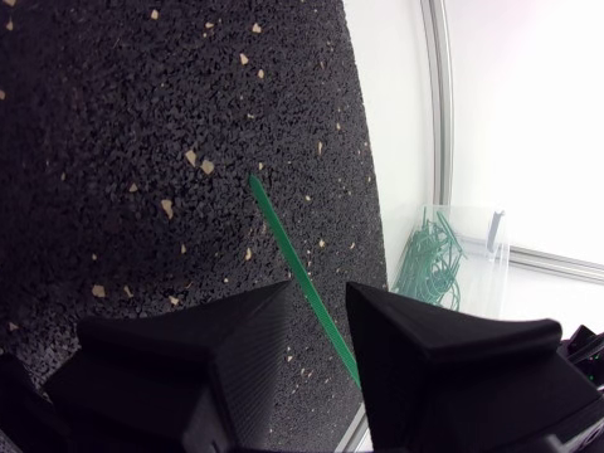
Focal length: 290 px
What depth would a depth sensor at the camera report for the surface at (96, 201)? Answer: Roughly 7.2 cm from the viewpoint.
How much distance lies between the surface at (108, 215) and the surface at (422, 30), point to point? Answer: I get 51.1 cm.
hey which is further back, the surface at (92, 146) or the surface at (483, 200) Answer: The surface at (483, 200) is the more distant one.
